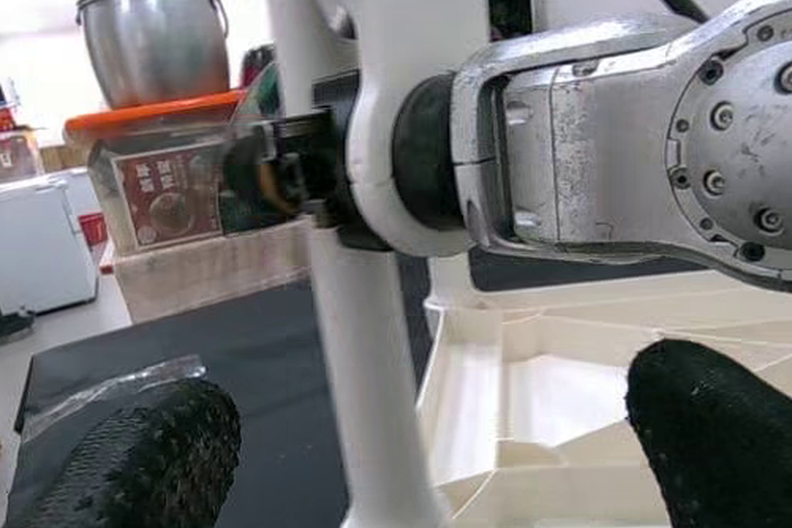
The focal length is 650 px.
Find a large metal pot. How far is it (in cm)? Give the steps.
Location: (154, 32)
Opposite edges: (88, 48), (226, 28)
Apparent span = sqrt((226 - 88)^2 + (48 - 28)^2) = 139 px
True span: about 26.4 cm
Depth = focal length * true span / apparent span = 650 * 26.4 / 139 = 123.5 cm
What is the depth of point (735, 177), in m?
0.127
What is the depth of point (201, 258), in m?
1.251
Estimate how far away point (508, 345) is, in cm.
50.0
